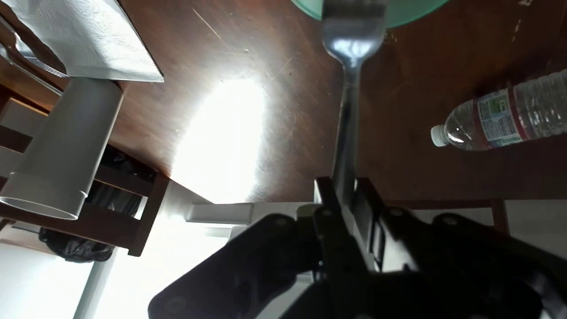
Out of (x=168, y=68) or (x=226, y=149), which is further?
(x=226, y=149)

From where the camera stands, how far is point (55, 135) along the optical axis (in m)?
0.43

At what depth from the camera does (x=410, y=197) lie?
74.9cm

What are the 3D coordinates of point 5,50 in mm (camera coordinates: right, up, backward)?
(-393, 156, -457)

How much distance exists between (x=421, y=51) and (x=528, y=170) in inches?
14.36

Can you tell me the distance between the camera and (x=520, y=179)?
593 mm

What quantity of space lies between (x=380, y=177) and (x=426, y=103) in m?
0.26

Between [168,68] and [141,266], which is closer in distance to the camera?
[168,68]

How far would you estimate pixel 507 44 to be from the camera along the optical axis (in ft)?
1.09

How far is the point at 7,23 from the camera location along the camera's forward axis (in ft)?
1.34

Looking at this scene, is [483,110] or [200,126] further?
[200,126]

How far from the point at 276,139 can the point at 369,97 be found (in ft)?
0.66

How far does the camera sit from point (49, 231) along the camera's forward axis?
145.0cm

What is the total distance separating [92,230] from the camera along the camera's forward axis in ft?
2.62

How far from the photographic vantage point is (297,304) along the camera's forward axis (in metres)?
0.09

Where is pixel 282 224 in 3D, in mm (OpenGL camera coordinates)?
(-1, -23, -117)

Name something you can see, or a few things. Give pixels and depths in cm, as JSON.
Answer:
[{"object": "sheet", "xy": [96, 41], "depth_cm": 41.6}, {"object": "fork", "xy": [351, 93], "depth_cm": 18.3}]

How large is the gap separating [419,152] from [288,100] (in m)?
0.25
